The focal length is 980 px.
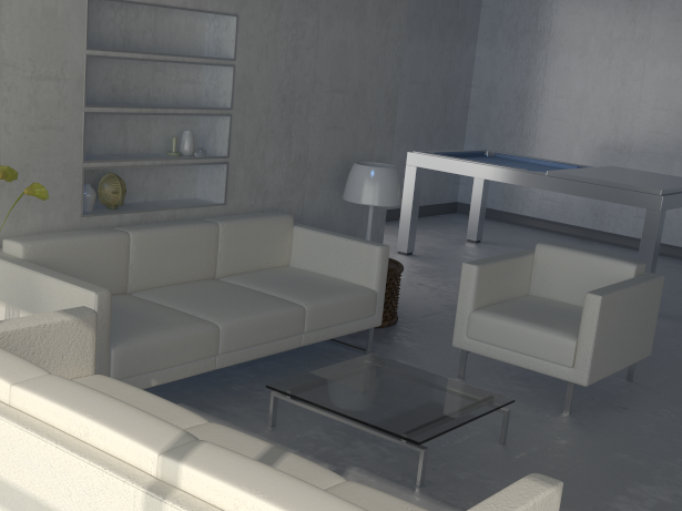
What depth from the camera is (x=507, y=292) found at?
512 centimetres

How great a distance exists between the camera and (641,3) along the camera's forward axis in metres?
8.93

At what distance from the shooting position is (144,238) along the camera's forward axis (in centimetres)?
460

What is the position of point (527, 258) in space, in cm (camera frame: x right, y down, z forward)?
(99, 2, 523)

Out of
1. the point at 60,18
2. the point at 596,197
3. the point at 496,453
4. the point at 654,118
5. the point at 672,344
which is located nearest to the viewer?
the point at 496,453

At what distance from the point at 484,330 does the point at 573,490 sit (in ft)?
3.95

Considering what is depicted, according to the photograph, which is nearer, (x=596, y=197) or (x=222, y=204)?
(x=222, y=204)

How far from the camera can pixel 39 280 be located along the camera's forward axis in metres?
3.89

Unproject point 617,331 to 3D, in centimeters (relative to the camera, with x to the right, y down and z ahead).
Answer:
(132, 37, 467)

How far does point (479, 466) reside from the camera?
3.90 metres

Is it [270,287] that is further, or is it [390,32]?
[390,32]

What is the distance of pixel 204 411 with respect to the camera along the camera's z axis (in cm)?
420

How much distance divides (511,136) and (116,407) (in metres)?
7.94

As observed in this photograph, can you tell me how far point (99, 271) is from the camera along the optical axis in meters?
4.42

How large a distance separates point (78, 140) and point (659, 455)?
292 cm

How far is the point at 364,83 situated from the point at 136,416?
3.99m

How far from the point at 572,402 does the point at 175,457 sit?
2988mm

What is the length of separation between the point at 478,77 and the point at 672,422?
19.8 feet

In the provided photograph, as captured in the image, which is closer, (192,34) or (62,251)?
(62,251)

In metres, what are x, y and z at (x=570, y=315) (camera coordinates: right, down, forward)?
(1.15, 0.30, 4.88)

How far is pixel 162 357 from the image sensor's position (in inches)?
157

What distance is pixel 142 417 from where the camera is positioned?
2.37 metres

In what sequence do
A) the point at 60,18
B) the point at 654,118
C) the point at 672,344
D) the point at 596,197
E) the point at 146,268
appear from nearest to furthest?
the point at 60,18 < the point at 146,268 < the point at 672,344 < the point at 596,197 < the point at 654,118
